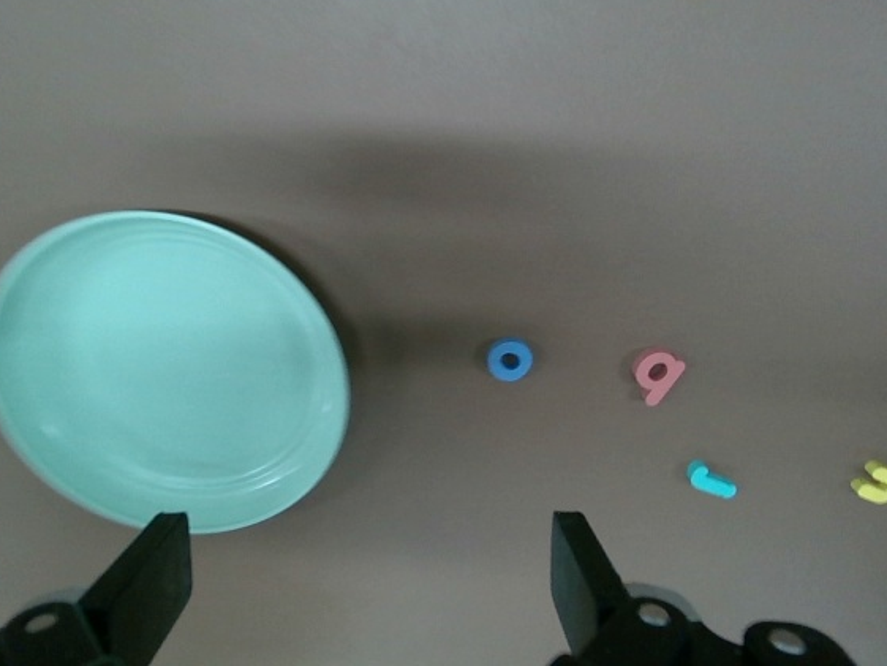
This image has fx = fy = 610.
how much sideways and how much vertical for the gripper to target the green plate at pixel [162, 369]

13.4 cm to the left, 0.2 cm up

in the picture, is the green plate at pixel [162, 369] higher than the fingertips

yes

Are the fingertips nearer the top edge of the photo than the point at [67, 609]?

yes

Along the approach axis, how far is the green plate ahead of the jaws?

18.9 cm

